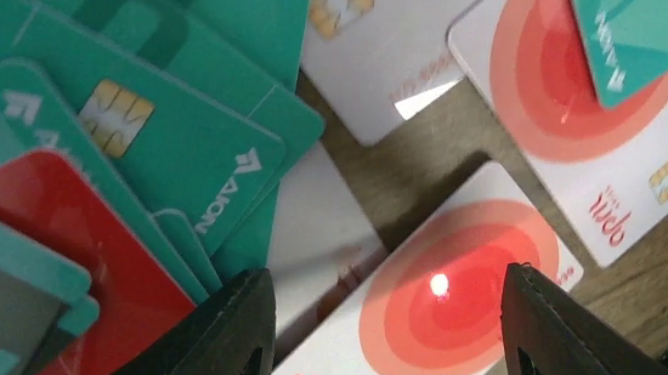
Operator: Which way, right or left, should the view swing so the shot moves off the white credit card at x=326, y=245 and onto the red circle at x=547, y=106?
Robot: right
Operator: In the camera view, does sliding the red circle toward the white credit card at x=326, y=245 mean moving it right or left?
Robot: left
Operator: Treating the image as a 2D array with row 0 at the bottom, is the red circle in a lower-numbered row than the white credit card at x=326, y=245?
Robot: no
